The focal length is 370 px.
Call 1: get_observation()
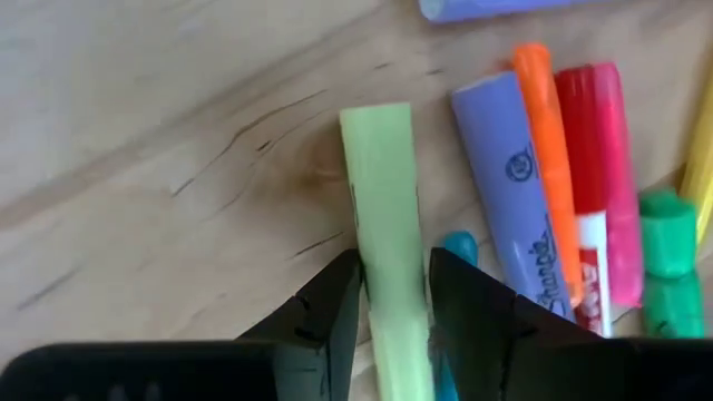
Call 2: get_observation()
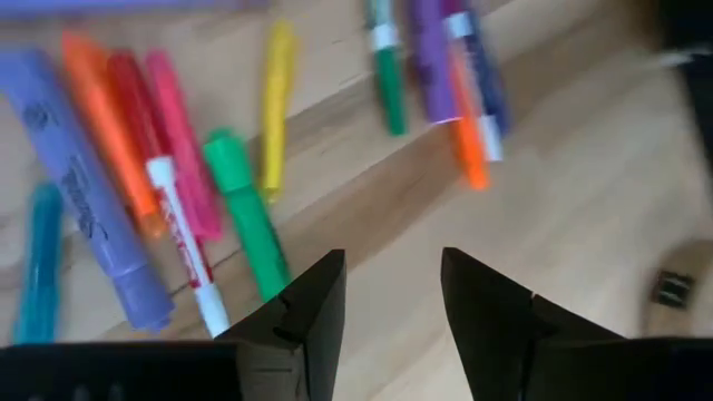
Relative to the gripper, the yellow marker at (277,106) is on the left.
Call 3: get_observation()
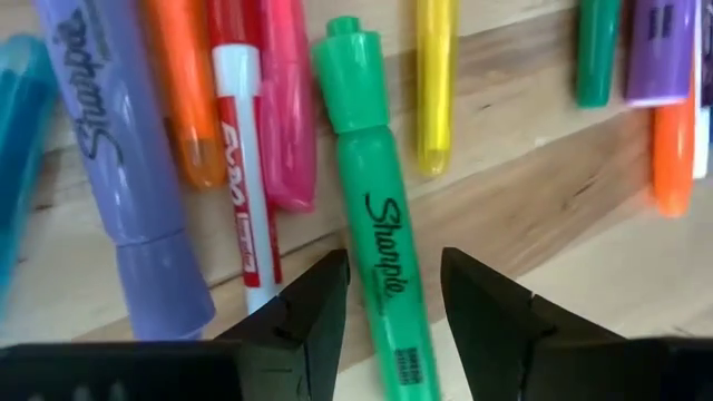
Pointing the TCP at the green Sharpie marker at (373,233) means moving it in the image up.
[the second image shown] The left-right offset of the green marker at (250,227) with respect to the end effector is 63 millimeters left.
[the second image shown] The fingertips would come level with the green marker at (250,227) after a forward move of 58 millimeters.
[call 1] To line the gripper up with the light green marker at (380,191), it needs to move 6 millimeters left.
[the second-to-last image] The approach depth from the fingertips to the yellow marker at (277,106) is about 86 millimeters.
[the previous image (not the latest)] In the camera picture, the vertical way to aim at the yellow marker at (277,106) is up.
